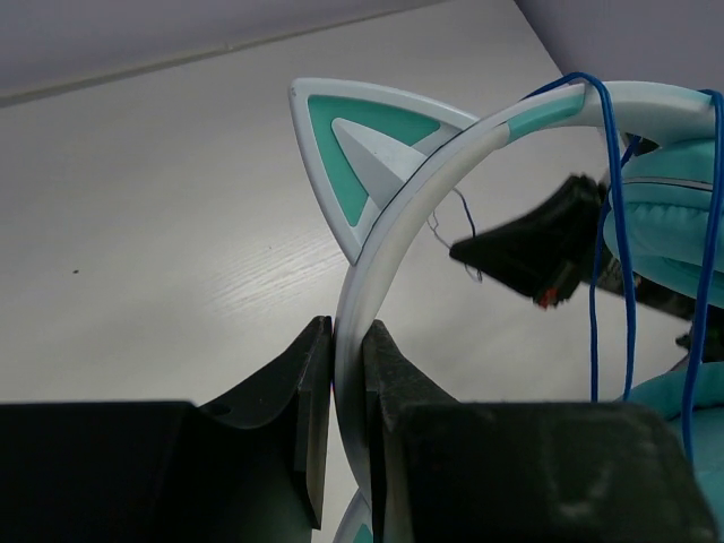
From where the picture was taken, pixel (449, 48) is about 72.7 centimeters away.
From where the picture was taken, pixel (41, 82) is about 51.2 centimeters away.
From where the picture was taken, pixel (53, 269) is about 46.4 centimeters away.
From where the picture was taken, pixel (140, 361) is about 46.5 centimeters away.
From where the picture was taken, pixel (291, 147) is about 58.9 centimeters away.
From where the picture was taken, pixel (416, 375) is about 9.4 centimeters away.
